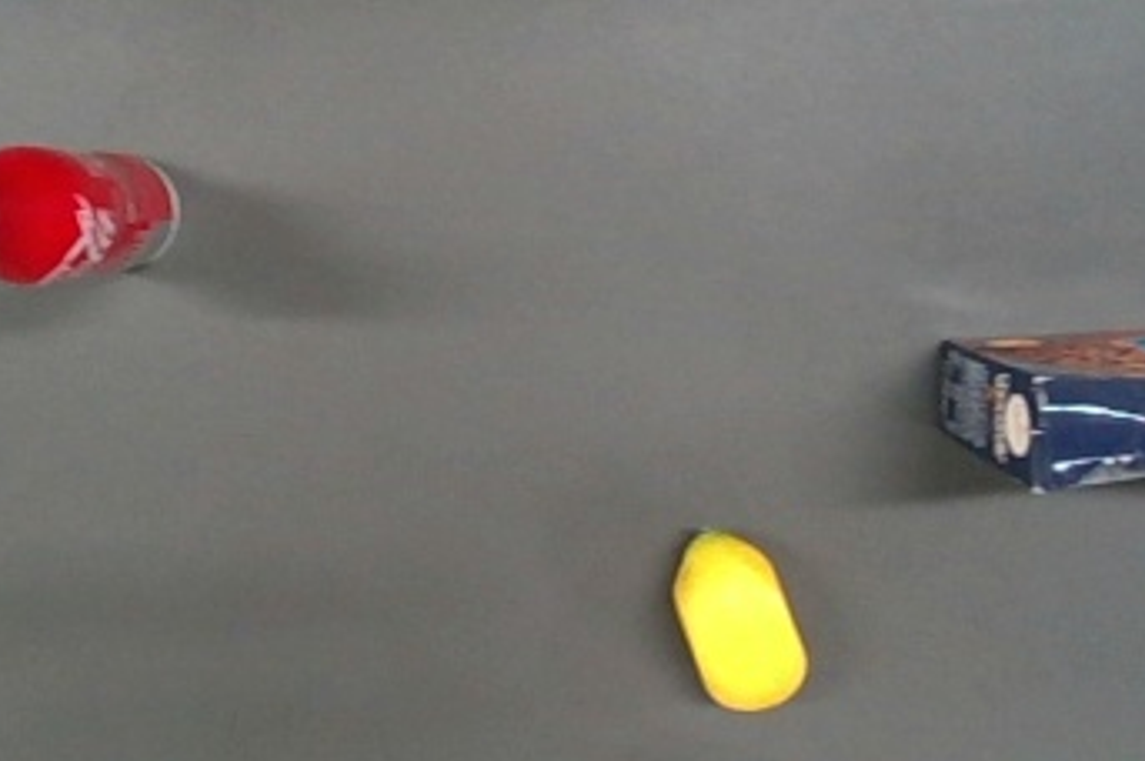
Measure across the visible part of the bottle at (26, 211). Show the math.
Real size ≈ 4.8 cm
Opposite edges: (26, 148), (26, 285)
Apparent size = 285 - 148 = 137 px
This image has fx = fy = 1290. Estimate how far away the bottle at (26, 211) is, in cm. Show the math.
Distance from the camera = focal length × real size / apparent size = 1290 × 4.8 / 137 = 45.2 cm
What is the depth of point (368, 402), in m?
0.596
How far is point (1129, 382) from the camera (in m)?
0.466
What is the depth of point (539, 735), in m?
0.617
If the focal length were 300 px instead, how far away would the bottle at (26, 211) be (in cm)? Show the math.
Distance from the camera = focal length × real size / apparent size = 300 × 4.8 / 137 = 10.5 cm
